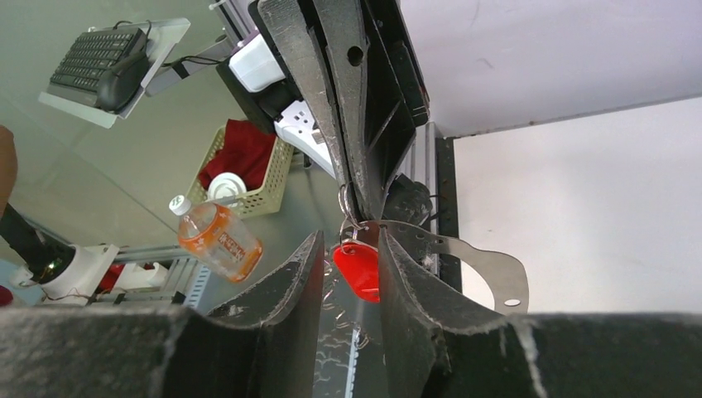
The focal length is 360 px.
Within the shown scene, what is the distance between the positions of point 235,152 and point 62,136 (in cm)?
93.7

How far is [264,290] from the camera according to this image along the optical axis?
8.7 cm

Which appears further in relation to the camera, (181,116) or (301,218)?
(181,116)

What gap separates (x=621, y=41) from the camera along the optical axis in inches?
23.64

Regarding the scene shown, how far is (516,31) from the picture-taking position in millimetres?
613

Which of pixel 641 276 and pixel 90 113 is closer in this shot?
pixel 641 276

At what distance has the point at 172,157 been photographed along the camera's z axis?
4.473 ft

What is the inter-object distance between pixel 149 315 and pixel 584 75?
2.639ft

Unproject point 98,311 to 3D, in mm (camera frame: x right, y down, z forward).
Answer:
(-25, 11, 34)

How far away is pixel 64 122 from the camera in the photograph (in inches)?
50.38

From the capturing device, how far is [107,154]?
4.580ft

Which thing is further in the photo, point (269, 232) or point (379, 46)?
point (269, 232)

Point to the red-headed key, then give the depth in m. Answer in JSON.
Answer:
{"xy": [360, 269], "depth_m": 0.171}

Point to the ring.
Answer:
(348, 207)

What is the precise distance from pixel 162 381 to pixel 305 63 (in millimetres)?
168

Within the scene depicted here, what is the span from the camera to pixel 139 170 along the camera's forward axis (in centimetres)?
143.9

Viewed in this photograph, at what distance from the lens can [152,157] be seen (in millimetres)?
1382

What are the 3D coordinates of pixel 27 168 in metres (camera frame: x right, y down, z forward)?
(-1.340, -0.125, 1.450)

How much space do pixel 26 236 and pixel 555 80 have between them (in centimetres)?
111.3
